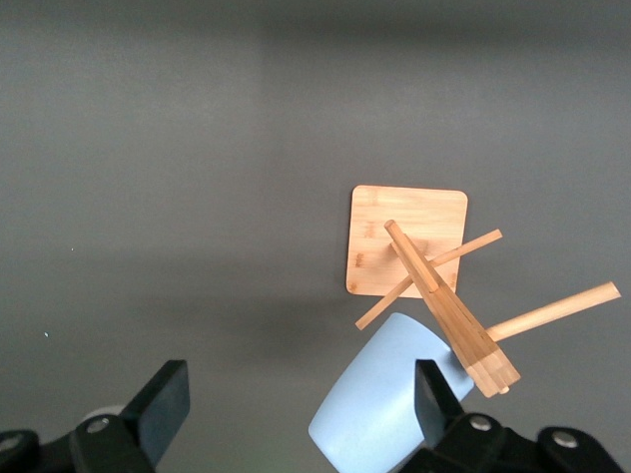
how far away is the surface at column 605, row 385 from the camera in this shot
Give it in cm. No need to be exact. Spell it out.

fifty-nine centimetres

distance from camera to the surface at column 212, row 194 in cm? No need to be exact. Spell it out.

fifty-six centimetres

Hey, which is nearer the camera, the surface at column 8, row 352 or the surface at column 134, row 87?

the surface at column 134, row 87

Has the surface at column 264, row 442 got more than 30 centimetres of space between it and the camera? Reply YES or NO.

YES

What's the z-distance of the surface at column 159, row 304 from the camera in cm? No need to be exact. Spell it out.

sixty centimetres

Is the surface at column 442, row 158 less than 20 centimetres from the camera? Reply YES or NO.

NO

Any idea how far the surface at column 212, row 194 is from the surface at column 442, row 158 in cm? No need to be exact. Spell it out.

thirty-three centimetres

